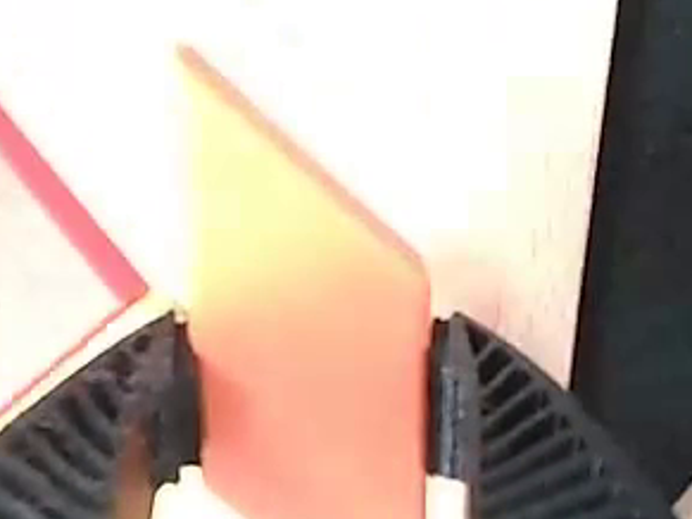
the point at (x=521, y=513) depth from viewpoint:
10.0 cm
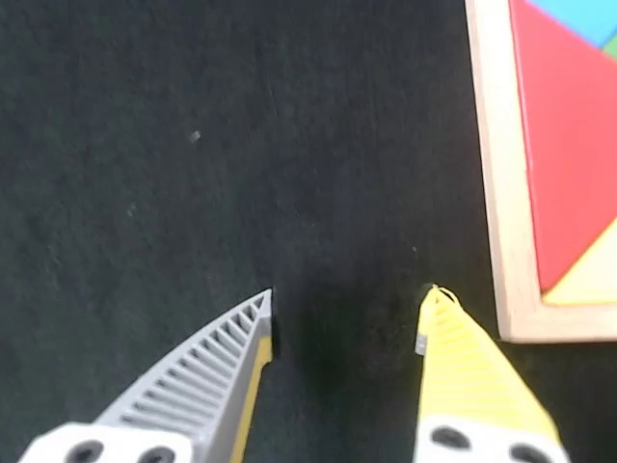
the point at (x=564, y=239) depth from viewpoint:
13.1 cm
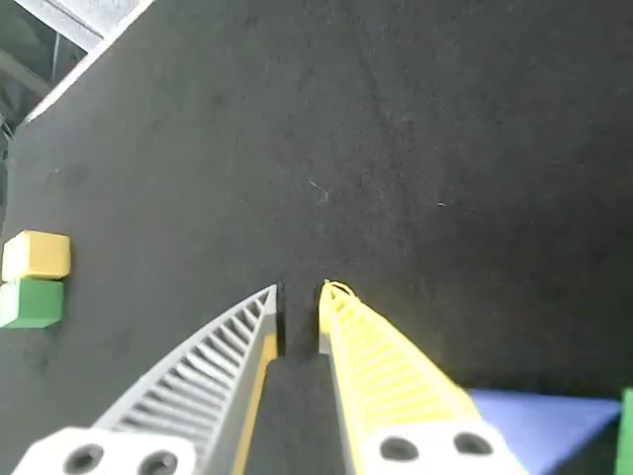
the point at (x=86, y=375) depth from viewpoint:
28.5 cm
